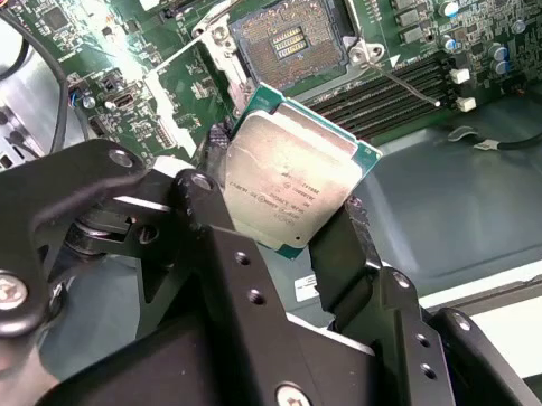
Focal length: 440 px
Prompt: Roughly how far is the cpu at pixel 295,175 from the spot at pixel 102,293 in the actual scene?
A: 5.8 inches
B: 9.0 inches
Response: B

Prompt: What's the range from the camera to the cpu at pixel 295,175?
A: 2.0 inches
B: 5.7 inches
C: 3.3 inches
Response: B

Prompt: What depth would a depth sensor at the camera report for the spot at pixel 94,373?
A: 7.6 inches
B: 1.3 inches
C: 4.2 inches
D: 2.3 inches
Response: D

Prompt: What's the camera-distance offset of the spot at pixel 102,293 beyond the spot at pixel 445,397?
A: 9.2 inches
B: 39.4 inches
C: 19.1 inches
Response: A

